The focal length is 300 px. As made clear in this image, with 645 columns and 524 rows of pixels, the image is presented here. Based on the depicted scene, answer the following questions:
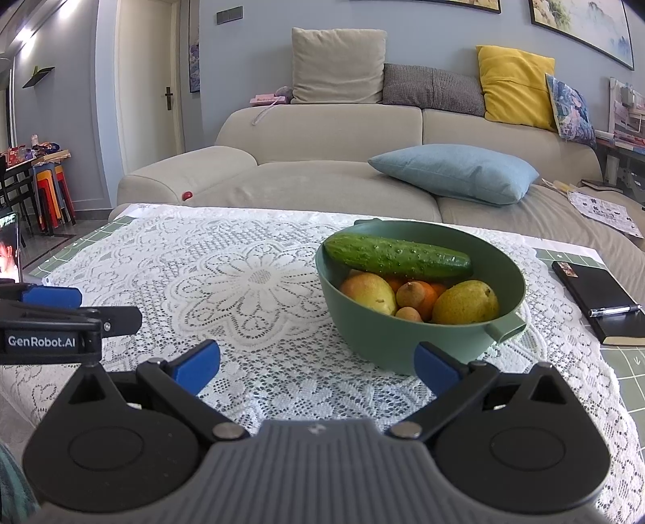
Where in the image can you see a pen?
(614, 310)

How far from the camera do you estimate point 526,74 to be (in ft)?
3.011

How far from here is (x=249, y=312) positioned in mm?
331

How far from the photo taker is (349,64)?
115.1 centimetres

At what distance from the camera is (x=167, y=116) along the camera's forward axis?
2.460m

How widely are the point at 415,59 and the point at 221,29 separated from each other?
1.085 m

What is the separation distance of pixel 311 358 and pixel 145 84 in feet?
9.688

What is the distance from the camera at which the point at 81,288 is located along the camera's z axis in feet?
1.227

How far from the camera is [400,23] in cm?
106.3

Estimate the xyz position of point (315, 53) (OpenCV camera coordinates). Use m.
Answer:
(-0.011, -1.020, 1.143)

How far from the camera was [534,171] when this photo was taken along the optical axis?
753 mm

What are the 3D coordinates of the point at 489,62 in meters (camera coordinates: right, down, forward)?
(0.794, -0.972, 0.980)

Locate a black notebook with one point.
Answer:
(596, 294)

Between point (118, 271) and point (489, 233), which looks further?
point (489, 233)

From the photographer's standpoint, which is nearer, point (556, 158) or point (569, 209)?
point (569, 209)

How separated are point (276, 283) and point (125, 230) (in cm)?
44.7

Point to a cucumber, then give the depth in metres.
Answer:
(397, 258), 0.282 metres

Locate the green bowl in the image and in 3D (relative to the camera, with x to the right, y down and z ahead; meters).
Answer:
(403, 343), at (0.058, 0.049, 0.198)

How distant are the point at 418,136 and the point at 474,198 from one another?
60.1cm

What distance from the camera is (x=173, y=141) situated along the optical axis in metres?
2.652

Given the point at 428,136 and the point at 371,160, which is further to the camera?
the point at 428,136
